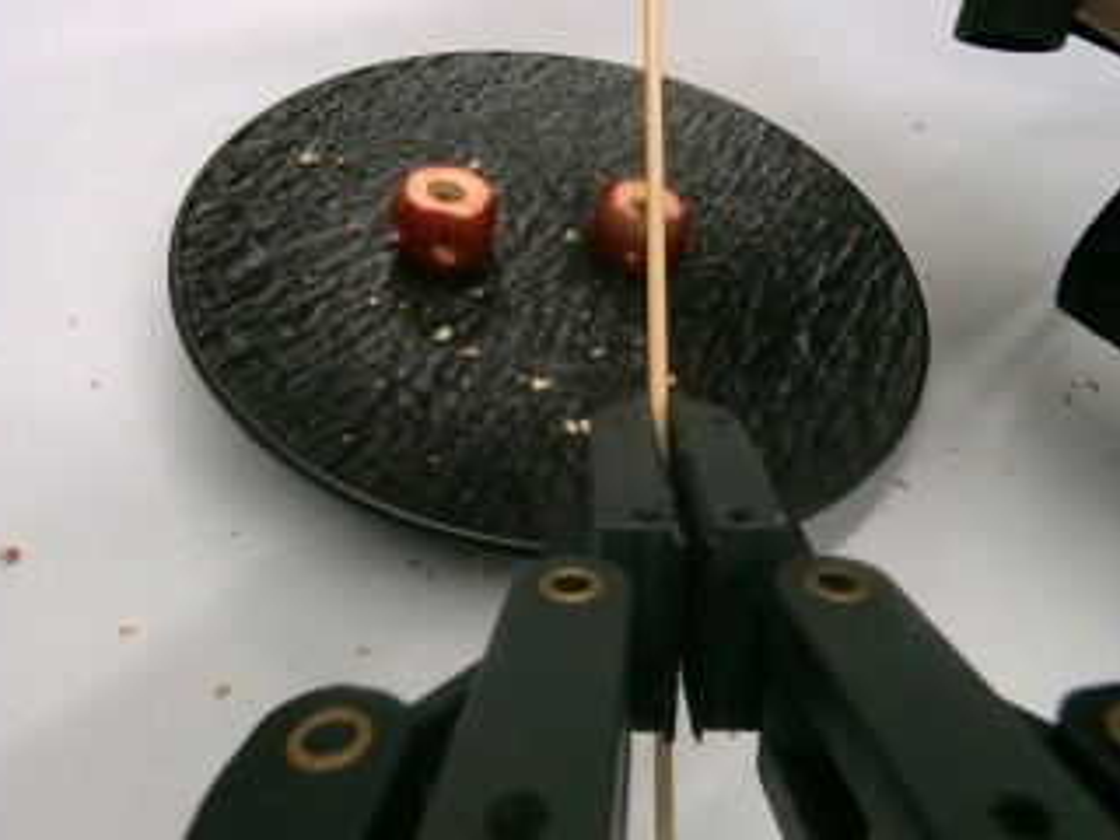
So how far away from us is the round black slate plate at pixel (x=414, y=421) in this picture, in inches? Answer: 7.0in.
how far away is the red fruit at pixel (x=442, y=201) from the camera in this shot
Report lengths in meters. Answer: 0.216m.
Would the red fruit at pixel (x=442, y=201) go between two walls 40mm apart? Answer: Yes.
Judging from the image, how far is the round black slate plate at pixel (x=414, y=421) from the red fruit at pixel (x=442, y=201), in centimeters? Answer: 7.4cm.
